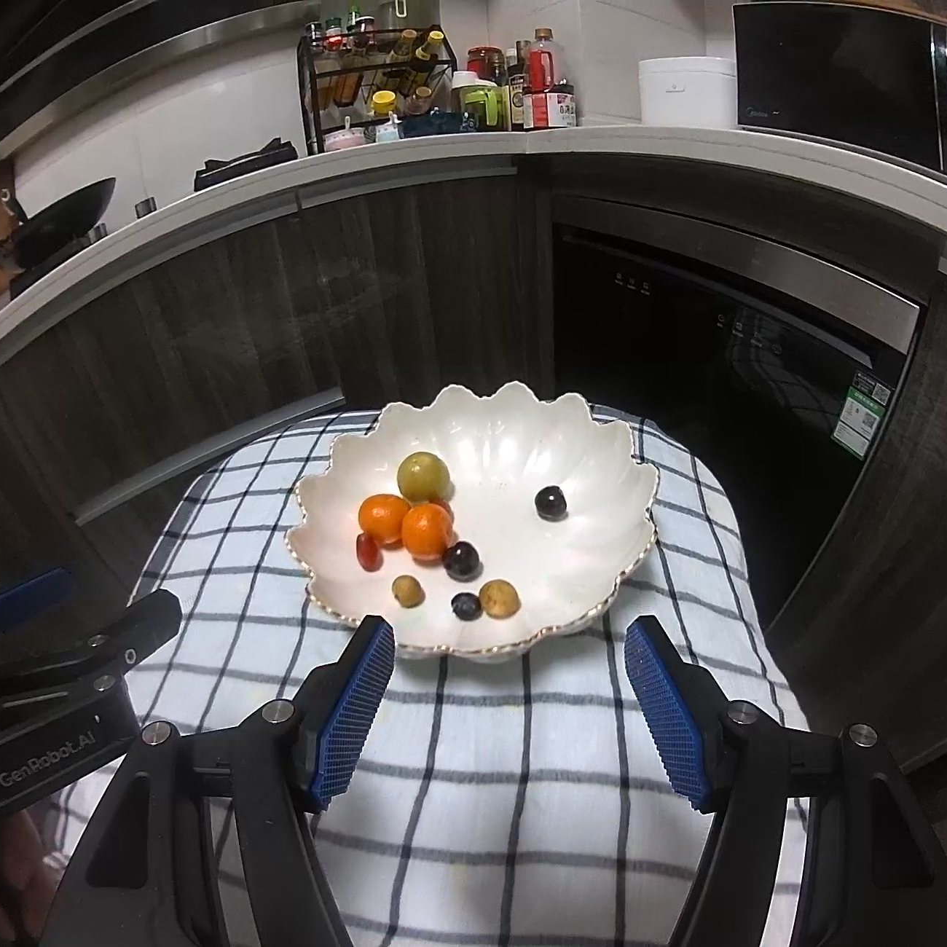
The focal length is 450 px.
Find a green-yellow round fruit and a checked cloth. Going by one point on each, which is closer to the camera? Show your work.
Green-yellow round fruit: at (423, 478), depth: about 38.3 cm
Checked cloth: at (508, 807), depth: about 22.2 cm
Compare the depths: 22.2 < 38.3
Answer: checked cloth
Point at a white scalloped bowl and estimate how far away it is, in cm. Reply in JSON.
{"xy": [508, 445], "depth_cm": 43.2}
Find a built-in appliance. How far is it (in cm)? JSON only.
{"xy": [759, 353], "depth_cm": 43.7}
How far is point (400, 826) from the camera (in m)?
0.213
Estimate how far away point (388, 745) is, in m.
0.254
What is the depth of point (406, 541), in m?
0.341
